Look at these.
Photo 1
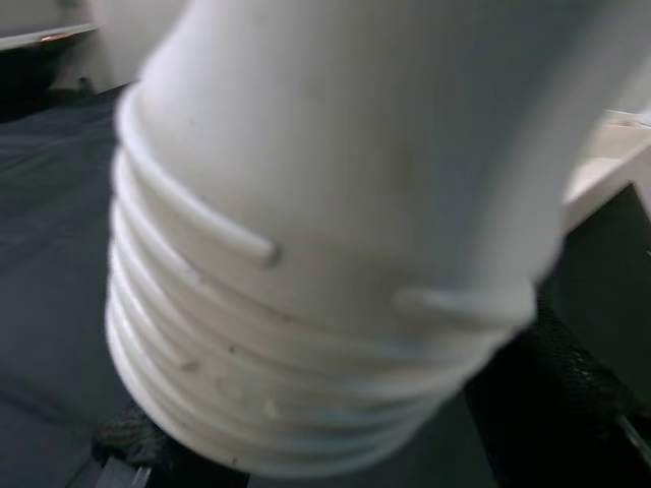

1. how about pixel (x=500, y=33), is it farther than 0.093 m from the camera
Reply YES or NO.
NO
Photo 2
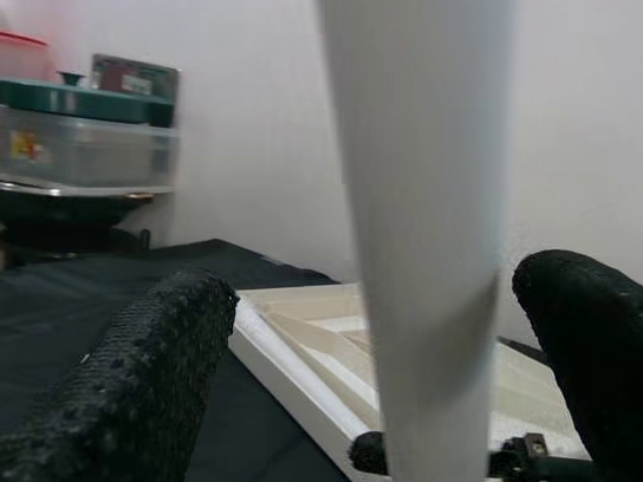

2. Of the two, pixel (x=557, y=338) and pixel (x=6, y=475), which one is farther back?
pixel (x=557, y=338)
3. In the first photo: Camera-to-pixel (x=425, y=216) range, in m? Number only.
0.052
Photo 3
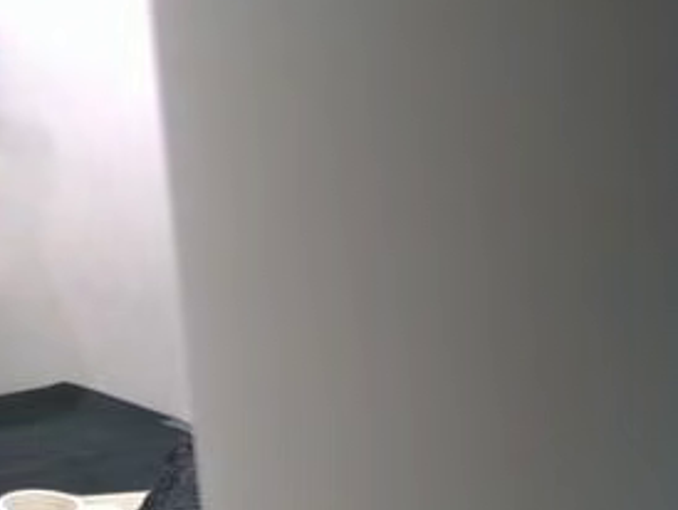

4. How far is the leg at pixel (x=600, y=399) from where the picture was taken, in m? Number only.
0.053
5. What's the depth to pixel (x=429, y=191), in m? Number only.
0.052
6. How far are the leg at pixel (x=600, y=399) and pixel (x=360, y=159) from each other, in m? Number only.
0.018
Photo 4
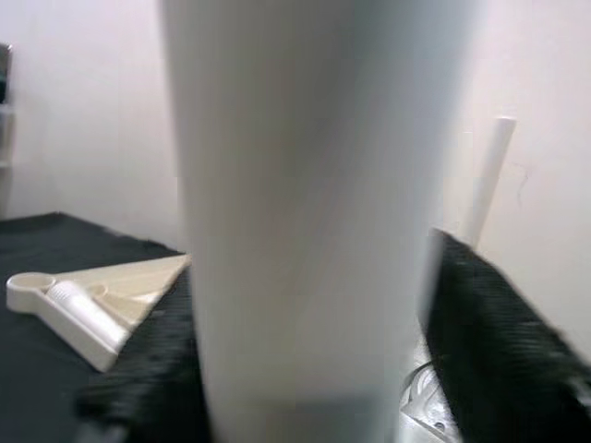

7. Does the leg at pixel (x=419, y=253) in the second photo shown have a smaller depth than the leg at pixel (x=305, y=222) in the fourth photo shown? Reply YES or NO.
NO
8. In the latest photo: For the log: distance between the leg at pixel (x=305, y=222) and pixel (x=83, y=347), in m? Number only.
0.483
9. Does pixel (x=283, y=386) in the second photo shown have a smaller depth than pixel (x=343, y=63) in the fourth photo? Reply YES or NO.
NO
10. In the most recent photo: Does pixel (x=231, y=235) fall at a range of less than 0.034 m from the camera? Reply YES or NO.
NO
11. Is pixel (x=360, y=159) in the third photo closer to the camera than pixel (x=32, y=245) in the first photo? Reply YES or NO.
YES
